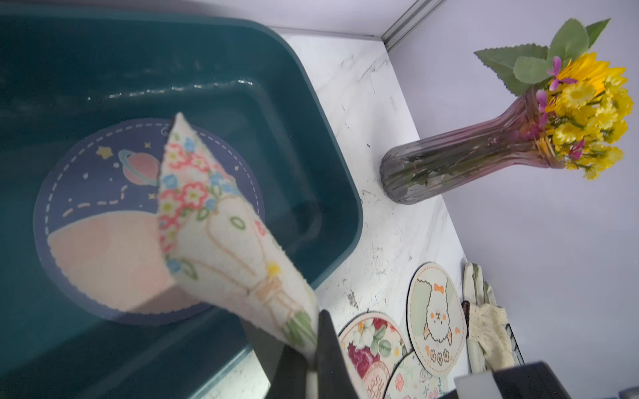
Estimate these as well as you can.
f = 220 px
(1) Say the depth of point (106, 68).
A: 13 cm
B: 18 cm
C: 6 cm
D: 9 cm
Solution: B
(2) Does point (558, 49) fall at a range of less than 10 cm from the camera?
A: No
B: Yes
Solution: A
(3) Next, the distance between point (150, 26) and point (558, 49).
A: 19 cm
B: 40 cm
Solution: B
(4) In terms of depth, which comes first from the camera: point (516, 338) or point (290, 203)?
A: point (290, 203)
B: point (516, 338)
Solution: A
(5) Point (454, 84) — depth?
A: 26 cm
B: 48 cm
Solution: B
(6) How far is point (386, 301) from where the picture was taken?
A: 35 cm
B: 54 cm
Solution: A
